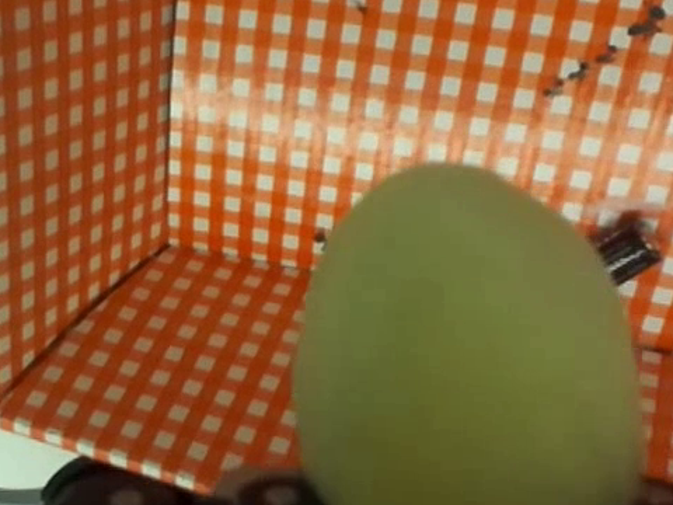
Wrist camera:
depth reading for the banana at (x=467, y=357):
13.0 centimetres
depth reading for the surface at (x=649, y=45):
30.0 centimetres
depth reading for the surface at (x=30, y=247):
29.2 centimetres
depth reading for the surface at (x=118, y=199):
32.8 centimetres
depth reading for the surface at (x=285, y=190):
34.6 centimetres
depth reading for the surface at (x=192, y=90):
33.8 centimetres
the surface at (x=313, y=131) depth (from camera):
33.5 centimetres
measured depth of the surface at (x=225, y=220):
35.6 centimetres
